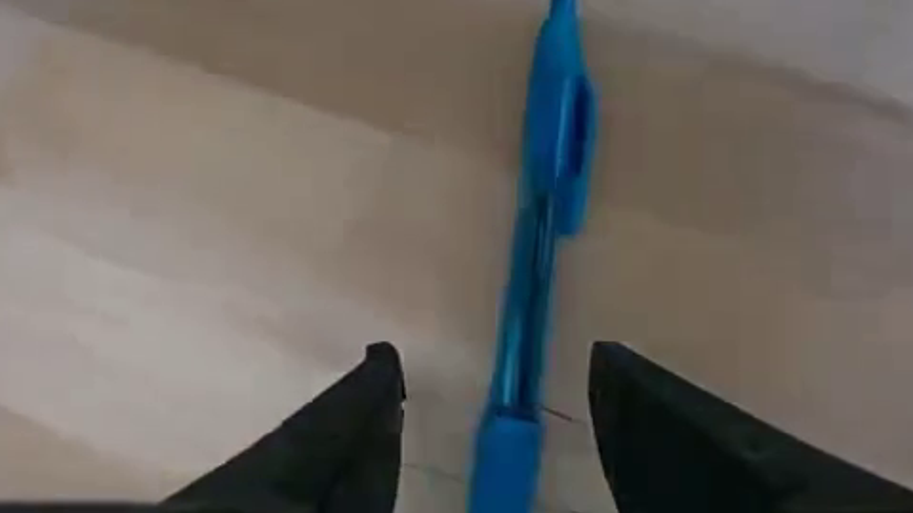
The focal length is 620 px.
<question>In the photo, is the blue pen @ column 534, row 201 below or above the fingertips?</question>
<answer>Above</answer>
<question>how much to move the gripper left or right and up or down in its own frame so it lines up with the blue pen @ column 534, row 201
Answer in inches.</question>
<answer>Right 0.4 inches; up 0.9 inches</answer>
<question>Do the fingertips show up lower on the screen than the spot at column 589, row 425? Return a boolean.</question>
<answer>False</answer>
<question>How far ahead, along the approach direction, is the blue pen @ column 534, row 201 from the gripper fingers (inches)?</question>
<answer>Around 1.1 inches</answer>
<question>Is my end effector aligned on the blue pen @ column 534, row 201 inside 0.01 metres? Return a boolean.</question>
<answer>False</answer>
